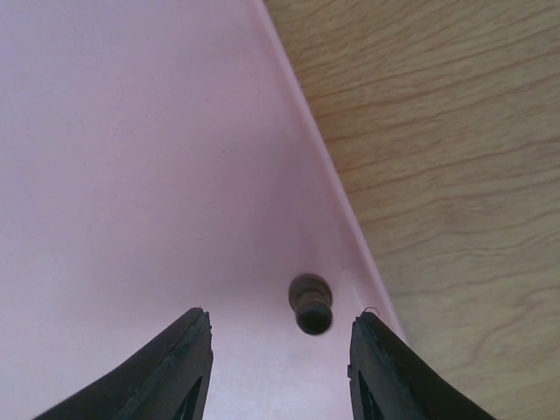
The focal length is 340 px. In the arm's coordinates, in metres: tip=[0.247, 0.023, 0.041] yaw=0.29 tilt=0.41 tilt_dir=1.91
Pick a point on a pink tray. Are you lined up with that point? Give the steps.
Pink tray: at (170, 184)
Going straight down, the gripper lands at: (286, 302)
Error right in the picture ≈ -0.043 m
Error up in the picture ≈ 0.041 m
Picture right, in the arm's axes = (cos(yaw), sin(yaw)) = (cos(0.29), sin(0.29)) = (0.958, 0.286)
Picture up, in the arm's axes = (-sin(yaw), cos(yaw)) = (-0.286, 0.958)
Move = error right * picture right + error up * picture up = -0.043 * (0.958, 0.286) + 0.041 * (-0.286, 0.958) = (-0.053, 0.027) m
Goal = tip + move = (0.247, 0.023) + (-0.053, 0.027) = (0.194, 0.050) m
Length of the move = sqrt((-0.053)^2 + 0.027^2) = 0.059 m
Lined up (within 0.02 m)? 0.059 >= 0.02, so no
